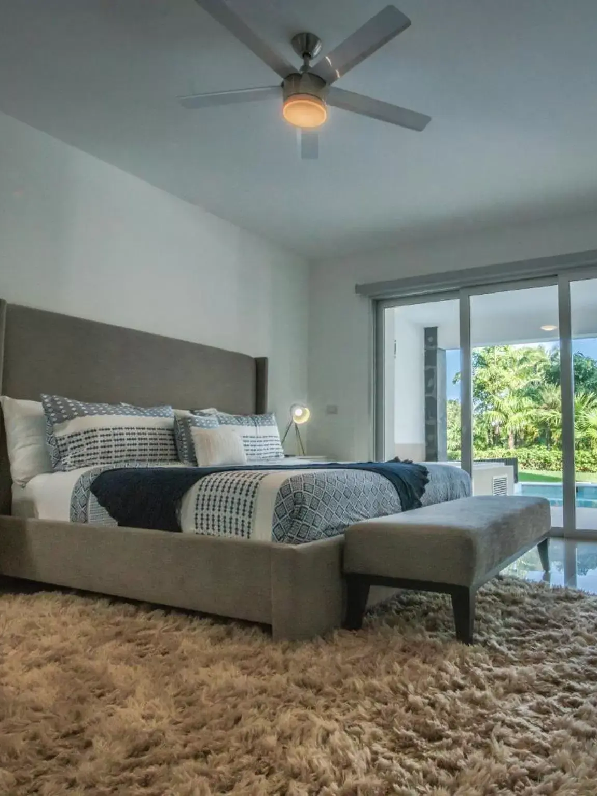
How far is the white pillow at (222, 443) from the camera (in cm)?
324.2
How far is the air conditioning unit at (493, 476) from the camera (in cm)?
491.4
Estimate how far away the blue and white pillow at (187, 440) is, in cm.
334.2
